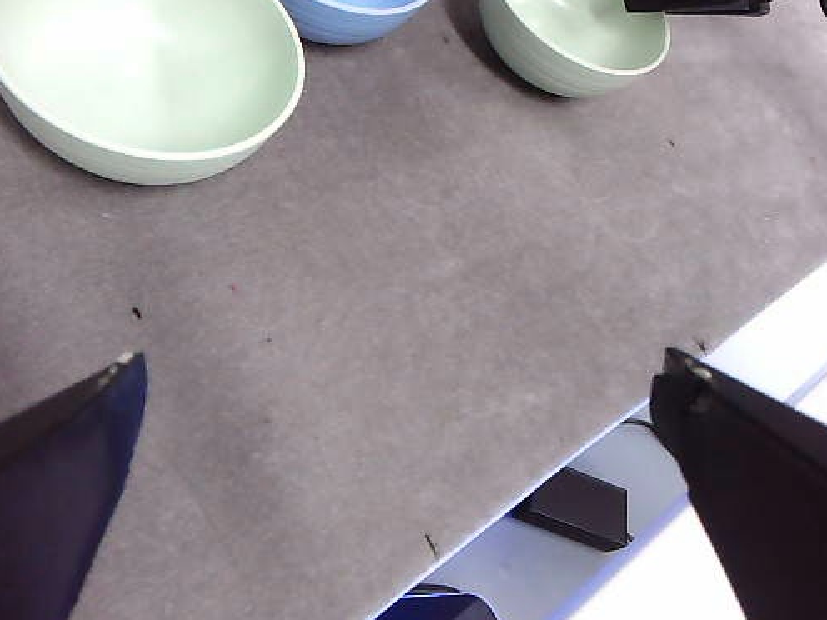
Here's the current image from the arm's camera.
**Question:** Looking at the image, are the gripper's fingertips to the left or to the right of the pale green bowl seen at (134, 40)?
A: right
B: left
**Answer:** A

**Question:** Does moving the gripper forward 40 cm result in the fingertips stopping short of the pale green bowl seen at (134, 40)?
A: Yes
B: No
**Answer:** B

